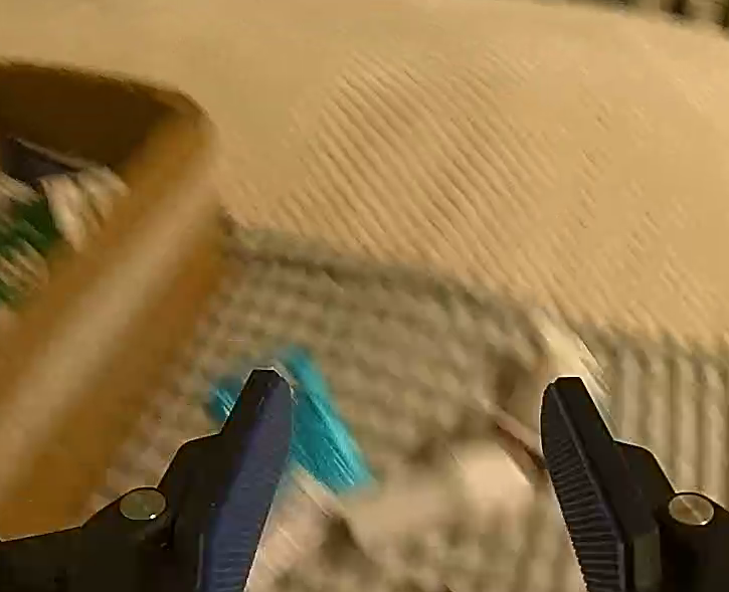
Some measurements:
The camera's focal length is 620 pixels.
Between the spot at <708, 417> and the spot at <552, 4>, the nearer to the camera turns out to be the spot at <708, 417>.
Between the spot at <302, 484> and the spot at <384, 157>, the nearer to the camera turns out to be the spot at <302, 484>.
Between the spot at <578, 124> and the spot at <156, 34>, the nearer to the camera turns out to be the spot at <578, 124>.
